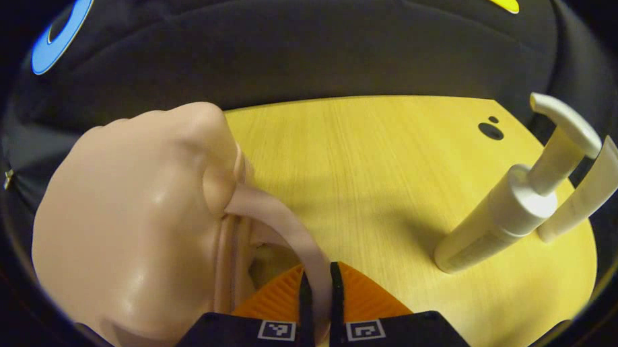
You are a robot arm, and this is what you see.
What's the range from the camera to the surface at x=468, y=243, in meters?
The camera is 0.124 m from the surface at x=468, y=243.
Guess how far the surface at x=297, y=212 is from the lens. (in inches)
It's 9.4 in away.
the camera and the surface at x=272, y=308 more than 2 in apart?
yep
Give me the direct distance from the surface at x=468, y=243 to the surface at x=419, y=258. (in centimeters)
I get 6.9 cm.
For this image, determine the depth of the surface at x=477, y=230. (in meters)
Close to 0.113 m.
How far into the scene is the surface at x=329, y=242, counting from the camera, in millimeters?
Around 210 mm.
